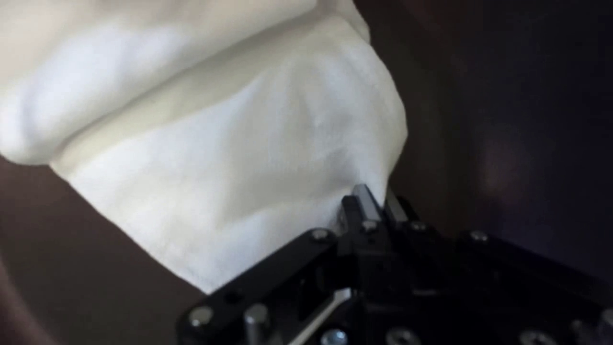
Question: camera to the towel @ 229,163 distance pls
Answer: Roughly 15.4 cm.

Question: What's the distance to point 20,213 from the camera position?
Answer: It's roughly 16.2 cm from the lens.

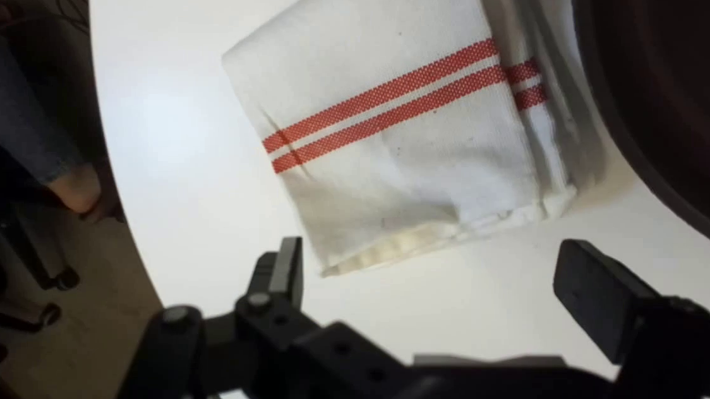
Question: camera to the kitchen towel @ 403,184 distance pls
Answer: Roughly 27.4 cm.

Question: What's the distance to point 222,170 from the camera position?
Answer: It's roughly 33.3 cm from the lens.

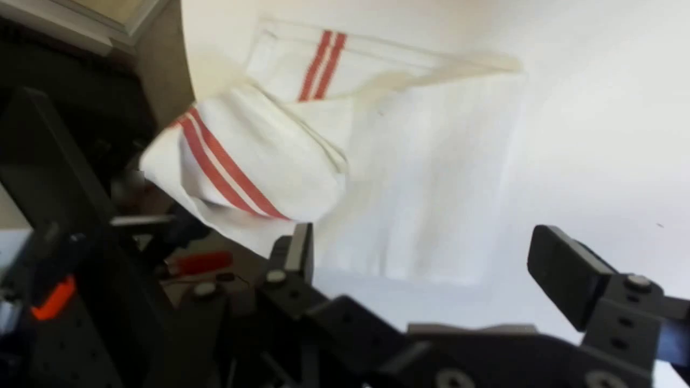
Question: camera to the towel @ 431,167 distance pls
Answer: Roughly 29.7 cm.

Question: What's the distance to point 101,19 from the camera position?
Answer: It's roughly 155.1 cm from the lens.

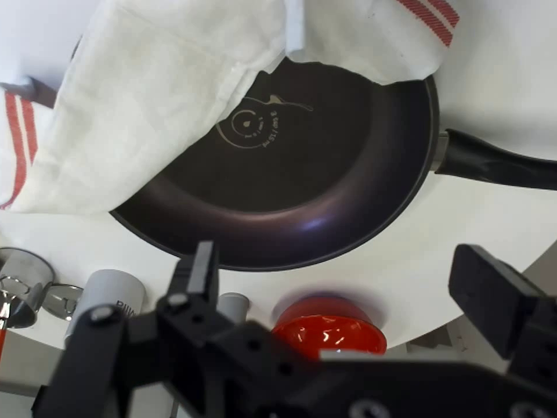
Question: camera to the towel @ 171,99 distance pls
Answer: Roughly 35.5 cm.

Question: What's the distance to the pan @ 328,169 from the camera position?
Answer: It's roughly 43.3 cm from the lens.

